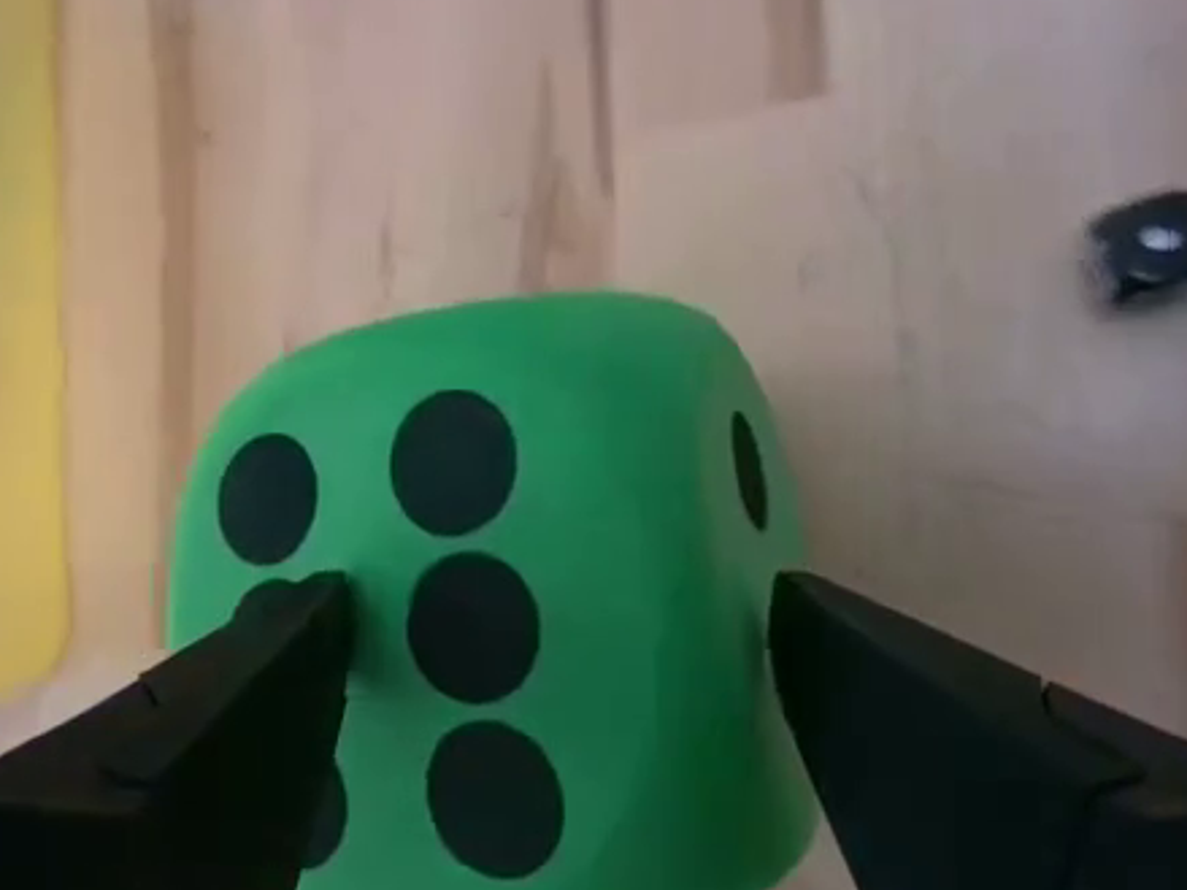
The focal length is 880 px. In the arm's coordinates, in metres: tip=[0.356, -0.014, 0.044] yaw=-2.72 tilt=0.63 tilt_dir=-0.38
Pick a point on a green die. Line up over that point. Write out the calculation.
Green die: pixel (506, 455)
Going straight down, the gripper lands at: (567, 604)
Offset right in the picture ≈ -0.001 m
Offset up in the picture ≈ 0.017 m
Picture right, in the arm's axes = (cos(yaw), sin(yaw)) = (cos(-2.72), sin(-2.72)) = (-0.912, -0.409)
Picture up, in the arm's axes = (-sin(yaw), cos(yaw)) = (0.409, -0.912)
Move = offset right × picture right + offset up × picture up = -0.001 × (-0.912, -0.409) + 0.017 × (0.409, -0.912) = (0.008, -0.015) m
Target = tip + move = (0.356, -0.014) + (0.008, -0.015) = (0.364, -0.029) m
Distance to move = √(0.008² + (-0.015)²) = 0.017 m
Already lined up (within 0.02 m)? 0.017 < 0.02, so yes
